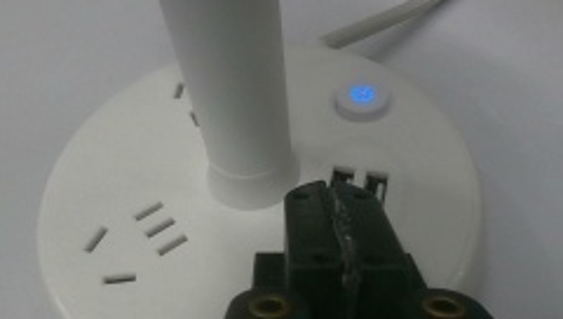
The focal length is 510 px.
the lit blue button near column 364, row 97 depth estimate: 6 in
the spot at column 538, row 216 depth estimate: 6 in
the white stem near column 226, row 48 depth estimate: 4 in
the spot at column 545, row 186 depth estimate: 6 in
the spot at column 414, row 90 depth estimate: 6 in
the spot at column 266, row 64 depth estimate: 4 in
